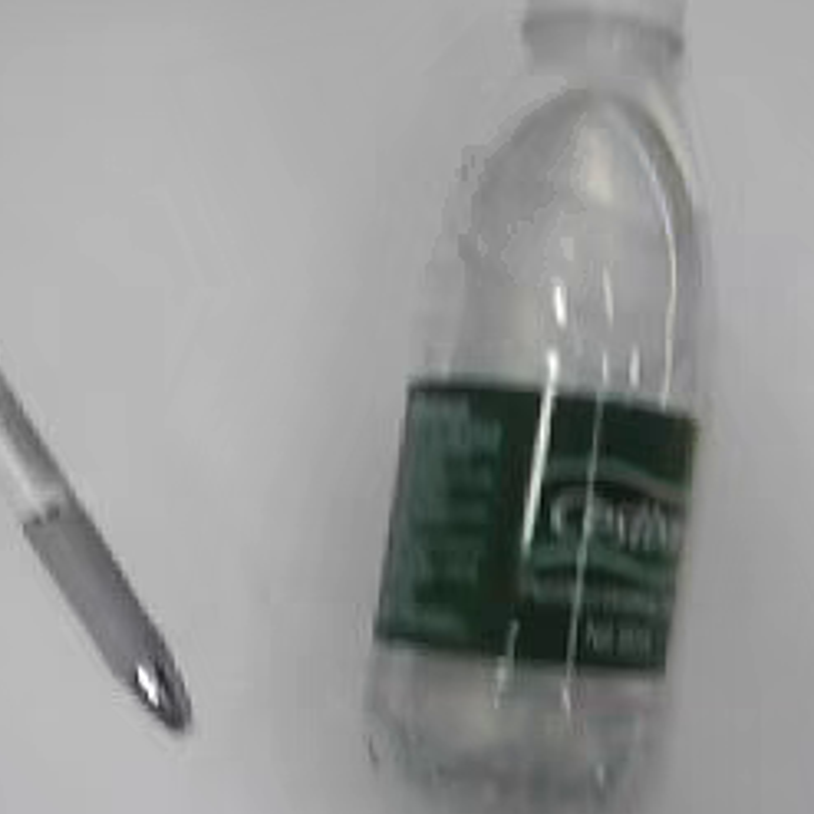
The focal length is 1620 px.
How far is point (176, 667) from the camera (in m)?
0.339
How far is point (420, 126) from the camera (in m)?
0.343
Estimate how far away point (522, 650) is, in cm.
29.3
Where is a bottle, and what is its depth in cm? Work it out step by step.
Pixel: (515, 687)
Edges: (423, 353), (698, 388)
Apparent size = sqrt((698 - 423)^2 + (388 - 353)^2) = 277 px
Physical size: about 5.2 cm
Distance from the camera = focal length * physical size / apparent size = 1620 * 5.2 / 277 = 30.4 cm
